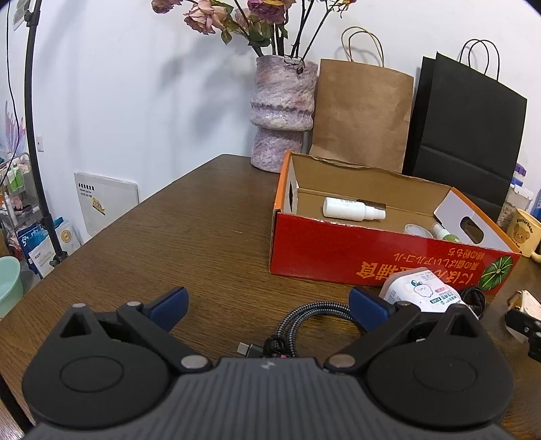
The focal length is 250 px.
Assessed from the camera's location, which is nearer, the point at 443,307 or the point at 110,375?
the point at 110,375

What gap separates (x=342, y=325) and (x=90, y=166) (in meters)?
1.05

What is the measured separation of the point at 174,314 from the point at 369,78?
0.52 m

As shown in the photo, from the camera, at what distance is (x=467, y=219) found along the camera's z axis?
32.8 centimetres

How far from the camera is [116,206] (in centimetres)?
85.0

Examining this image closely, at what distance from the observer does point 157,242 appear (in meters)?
0.27

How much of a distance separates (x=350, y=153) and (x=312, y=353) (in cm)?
42.5

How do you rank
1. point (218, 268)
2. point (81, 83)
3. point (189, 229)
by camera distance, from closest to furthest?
point (218, 268)
point (189, 229)
point (81, 83)

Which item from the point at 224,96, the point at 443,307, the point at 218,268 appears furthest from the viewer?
the point at 224,96

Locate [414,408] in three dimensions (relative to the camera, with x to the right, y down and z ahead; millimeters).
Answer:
(31, 39, 37)

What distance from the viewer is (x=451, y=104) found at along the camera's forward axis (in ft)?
1.14

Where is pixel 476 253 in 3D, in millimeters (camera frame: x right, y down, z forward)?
(225, 30, 204)

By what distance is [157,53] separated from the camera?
548mm

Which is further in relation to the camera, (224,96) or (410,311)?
(224,96)

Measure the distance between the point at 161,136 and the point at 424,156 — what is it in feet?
2.26

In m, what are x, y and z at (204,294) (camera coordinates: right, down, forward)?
(-0.058, 0.062, 0.217)

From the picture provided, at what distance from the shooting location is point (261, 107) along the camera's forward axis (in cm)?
44.9

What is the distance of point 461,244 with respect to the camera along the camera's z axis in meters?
0.20

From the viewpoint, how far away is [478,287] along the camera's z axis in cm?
21.4

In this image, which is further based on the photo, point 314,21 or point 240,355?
point 314,21

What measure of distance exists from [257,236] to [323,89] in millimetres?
365

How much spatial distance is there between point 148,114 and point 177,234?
556mm

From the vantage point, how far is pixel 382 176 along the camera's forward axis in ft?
1.33
